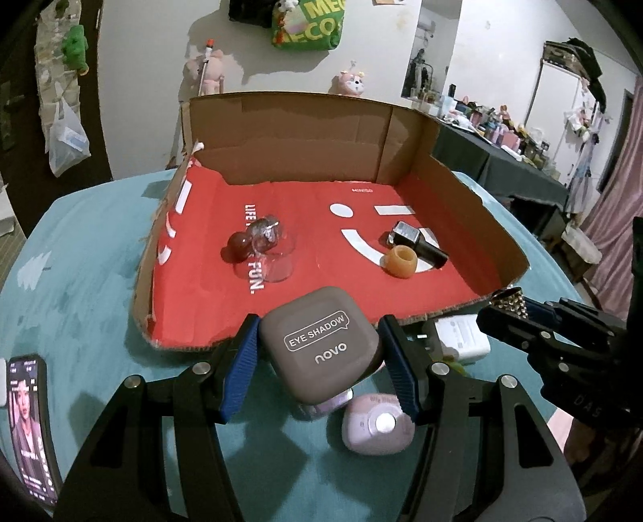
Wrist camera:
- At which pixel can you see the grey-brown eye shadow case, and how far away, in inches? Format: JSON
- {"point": [320, 341], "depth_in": 4}
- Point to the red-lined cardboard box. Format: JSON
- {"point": [181, 345]}
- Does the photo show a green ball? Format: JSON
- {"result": false}
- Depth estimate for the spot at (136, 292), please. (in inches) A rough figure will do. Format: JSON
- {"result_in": 5}
